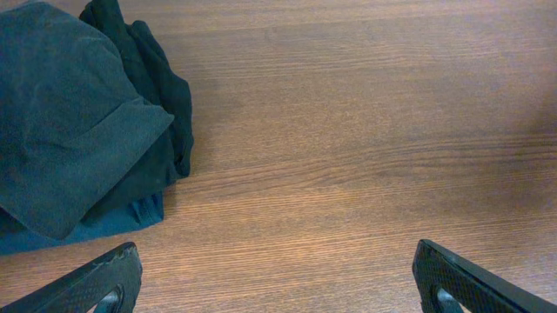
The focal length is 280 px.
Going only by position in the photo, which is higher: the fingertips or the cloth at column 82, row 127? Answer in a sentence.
In the photo, the cloth at column 82, row 127 appears higher than the fingertips.
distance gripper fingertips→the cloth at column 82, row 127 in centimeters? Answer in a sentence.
I estimate 24.0 cm.
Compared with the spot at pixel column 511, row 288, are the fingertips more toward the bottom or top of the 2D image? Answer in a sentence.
The fingertips are closer to the top edge than the spot at pixel column 511, row 288.
